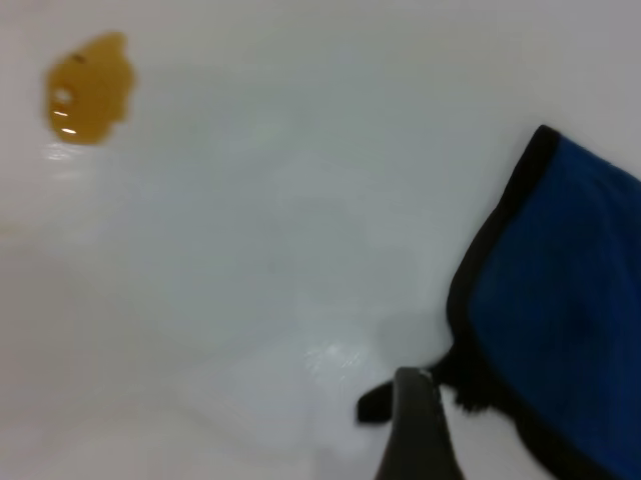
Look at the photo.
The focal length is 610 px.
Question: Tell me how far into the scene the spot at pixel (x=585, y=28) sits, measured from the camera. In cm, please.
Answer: 27.2

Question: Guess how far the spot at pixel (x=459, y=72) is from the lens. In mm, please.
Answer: 273

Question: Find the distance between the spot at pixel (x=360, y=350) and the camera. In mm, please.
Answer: 258

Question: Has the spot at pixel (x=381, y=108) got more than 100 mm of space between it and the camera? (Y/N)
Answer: Y

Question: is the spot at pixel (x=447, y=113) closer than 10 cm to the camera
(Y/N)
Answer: N

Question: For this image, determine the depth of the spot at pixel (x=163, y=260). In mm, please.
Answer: 269

